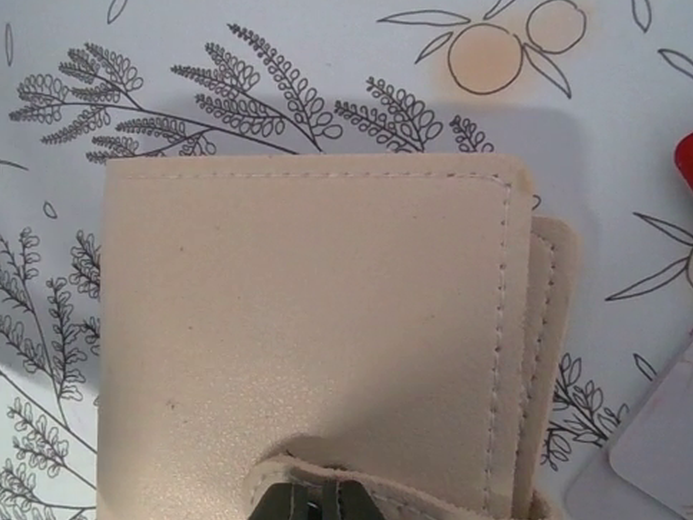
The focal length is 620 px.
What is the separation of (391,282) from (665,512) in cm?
5.4

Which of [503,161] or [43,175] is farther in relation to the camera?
[43,175]

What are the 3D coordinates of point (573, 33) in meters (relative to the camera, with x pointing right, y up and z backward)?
(0.034, 0.033, -0.095)

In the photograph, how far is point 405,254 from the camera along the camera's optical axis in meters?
0.089

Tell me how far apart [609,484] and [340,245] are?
5.5 centimetres

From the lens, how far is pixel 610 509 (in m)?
0.095

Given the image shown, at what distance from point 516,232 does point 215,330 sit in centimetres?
4.8

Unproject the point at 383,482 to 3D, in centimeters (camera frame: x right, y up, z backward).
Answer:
(0.5, -3.3, -9.0)

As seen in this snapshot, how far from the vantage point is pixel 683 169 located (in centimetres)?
8.8

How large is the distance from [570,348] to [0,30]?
0.129 meters

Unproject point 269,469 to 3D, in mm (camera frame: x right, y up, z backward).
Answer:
(-12, -34, -96)

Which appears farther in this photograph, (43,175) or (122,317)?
(43,175)

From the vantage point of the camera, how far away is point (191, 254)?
3.87 inches

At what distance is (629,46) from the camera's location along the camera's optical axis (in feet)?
0.305

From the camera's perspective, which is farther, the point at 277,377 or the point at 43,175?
the point at 43,175

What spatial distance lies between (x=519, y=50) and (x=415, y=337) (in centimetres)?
4.7

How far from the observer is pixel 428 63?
102mm

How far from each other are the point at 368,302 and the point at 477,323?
16mm

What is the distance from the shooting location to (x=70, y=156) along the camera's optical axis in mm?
124

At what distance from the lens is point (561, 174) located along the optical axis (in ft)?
0.316

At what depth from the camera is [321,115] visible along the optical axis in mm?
108
